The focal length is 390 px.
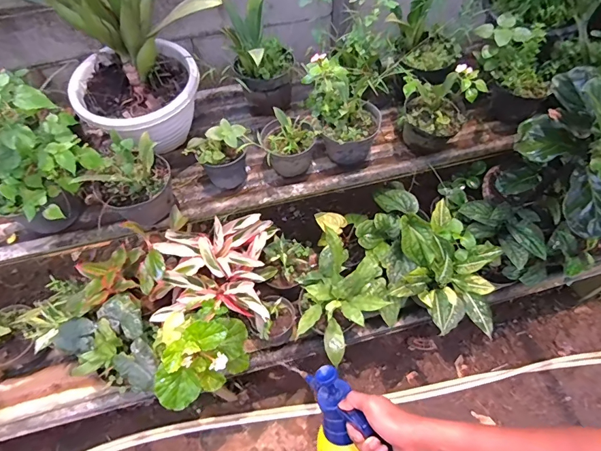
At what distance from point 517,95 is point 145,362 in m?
1.266

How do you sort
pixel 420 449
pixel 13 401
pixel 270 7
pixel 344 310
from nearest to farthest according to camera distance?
pixel 420 449 → pixel 344 310 → pixel 13 401 → pixel 270 7

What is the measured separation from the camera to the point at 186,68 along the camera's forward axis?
1101mm

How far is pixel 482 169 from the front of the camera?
1.217 m

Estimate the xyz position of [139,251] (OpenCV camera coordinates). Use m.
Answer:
(-0.433, 0.069, 1.080)

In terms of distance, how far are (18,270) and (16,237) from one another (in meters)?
0.943

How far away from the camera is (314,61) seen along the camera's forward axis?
99.0 cm

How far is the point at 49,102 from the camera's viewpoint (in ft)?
2.730

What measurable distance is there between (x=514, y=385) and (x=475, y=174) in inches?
33.34

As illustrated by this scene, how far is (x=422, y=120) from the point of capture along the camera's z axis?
1095 mm

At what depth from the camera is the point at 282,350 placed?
1186mm

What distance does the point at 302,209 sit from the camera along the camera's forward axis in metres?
1.922

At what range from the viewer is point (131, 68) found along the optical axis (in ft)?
3.495

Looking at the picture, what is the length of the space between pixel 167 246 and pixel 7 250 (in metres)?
0.391

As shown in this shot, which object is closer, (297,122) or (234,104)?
(297,122)

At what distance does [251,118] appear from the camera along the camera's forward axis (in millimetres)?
1247

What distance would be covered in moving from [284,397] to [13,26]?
1.649 metres

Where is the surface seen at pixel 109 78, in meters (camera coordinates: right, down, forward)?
(-0.525, -0.406, 1.103)

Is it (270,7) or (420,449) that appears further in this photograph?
(270,7)

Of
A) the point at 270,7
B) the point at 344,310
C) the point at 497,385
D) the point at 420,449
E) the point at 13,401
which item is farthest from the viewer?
the point at 270,7

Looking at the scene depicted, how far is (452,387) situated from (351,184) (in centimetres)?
93.3

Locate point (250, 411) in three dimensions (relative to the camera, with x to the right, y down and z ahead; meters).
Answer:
(-0.183, 0.697, 1.473)
